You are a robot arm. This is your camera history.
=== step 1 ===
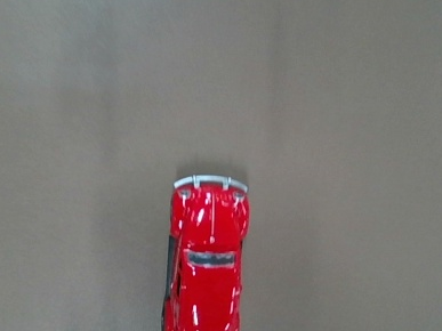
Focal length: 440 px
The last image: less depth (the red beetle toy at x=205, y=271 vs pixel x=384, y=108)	the red beetle toy at x=205, y=271
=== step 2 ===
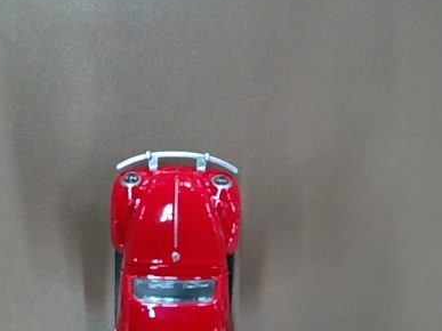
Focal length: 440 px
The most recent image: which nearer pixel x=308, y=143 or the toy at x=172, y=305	the toy at x=172, y=305
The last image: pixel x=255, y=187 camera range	16.8 cm
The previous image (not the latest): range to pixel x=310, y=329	28.1 cm
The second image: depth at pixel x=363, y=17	16.7 cm
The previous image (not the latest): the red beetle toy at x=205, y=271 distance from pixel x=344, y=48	15.2 cm
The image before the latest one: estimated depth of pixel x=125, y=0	24.6 cm
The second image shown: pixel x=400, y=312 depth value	17.8 cm
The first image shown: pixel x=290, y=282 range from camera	27.6 cm
